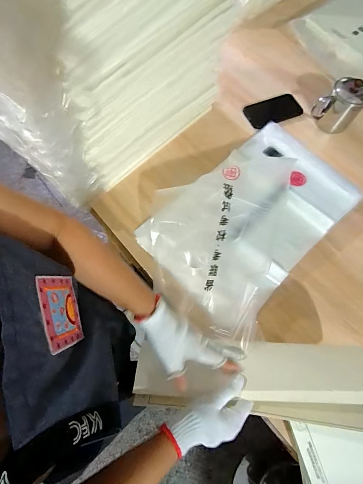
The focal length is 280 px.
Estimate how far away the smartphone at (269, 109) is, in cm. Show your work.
Edges: (246, 120), (298, 103)
True size across the view ≈ 14.7 cm
Size in the image = sqrt((298 - 246)^2 + (120 - 103)^2) = 55 px
Depth = focal length * true size / size in the image = 280 * 14.7 / 55 = 74.8 cm
